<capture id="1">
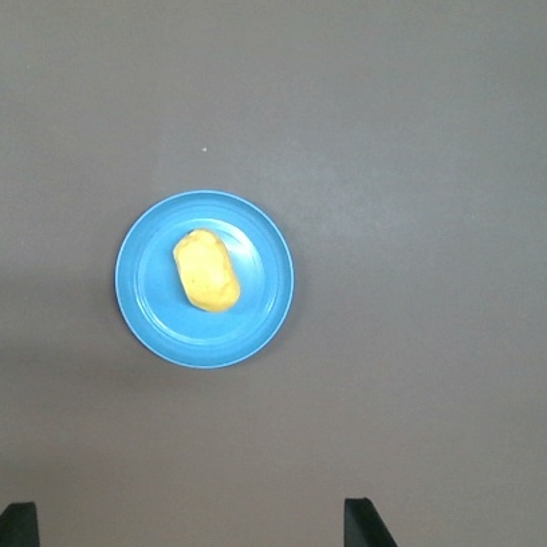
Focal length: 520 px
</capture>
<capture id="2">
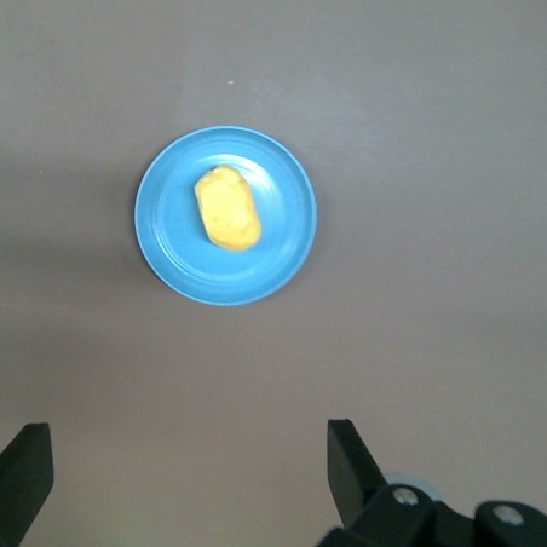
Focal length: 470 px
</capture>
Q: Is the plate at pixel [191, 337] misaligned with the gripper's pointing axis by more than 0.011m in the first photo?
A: Yes
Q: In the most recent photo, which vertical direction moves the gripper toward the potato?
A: Up
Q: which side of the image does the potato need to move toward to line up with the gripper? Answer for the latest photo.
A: Left
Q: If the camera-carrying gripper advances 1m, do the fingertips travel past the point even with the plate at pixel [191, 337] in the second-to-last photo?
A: Yes
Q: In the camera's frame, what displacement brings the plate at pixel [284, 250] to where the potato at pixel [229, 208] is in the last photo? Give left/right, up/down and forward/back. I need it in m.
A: 0.06m left, 0.04m up, 0.05m back
